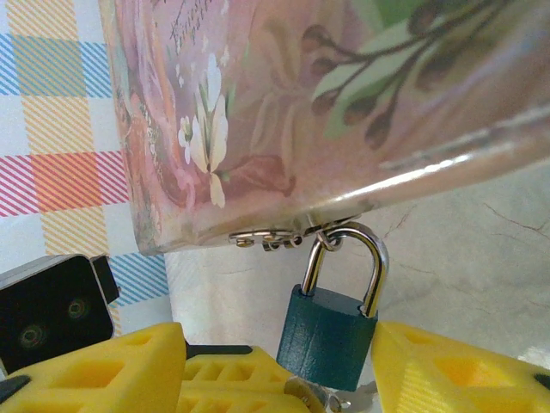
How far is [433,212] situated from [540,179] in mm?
35

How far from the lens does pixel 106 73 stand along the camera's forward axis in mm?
556

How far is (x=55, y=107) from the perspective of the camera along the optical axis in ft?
1.707

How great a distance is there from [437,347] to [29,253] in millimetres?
591

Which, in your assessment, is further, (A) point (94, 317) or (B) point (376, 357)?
(A) point (94, 317)

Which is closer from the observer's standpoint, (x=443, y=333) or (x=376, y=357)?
(x=376, y=357)

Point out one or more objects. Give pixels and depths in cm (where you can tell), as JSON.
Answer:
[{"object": "padlock", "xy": [332, 336], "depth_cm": 9.1}, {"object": "tin box", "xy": [301, 103]}]

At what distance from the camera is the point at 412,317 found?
0.139m

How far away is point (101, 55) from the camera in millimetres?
552

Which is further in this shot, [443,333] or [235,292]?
[235,292]

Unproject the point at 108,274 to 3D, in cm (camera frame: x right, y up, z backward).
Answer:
(-7.5, -3.1, -15.5)

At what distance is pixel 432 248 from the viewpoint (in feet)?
0.415

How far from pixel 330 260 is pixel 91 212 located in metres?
0.491

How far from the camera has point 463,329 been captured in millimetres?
120

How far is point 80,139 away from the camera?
53.8 cm

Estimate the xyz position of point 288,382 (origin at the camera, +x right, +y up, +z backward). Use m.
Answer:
(0.006, -0.057, -0.110)

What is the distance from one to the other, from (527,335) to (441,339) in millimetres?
47

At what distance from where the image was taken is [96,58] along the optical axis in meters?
0.548
